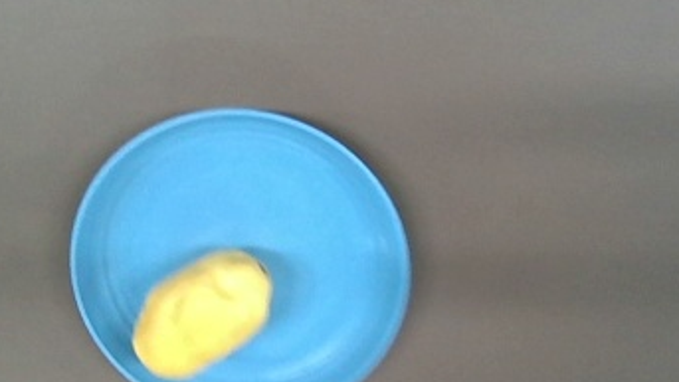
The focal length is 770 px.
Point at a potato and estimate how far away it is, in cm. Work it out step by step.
Location: (204, 315)
Endpoints: (137, 356), (268, 271)
Size in pixels = √((268 - 137)² + (356 - 271)²) = 156 px
Actual size ≈ 8.9 cm
Depth = focal length × actual size / size in pixels = 770 × 8.9 / 156 = 43.9 cm
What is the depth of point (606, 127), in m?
0.441
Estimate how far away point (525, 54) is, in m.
0.428
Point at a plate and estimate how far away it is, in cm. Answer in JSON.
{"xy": [323, 262], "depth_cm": 46.9}
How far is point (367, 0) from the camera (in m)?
0.419
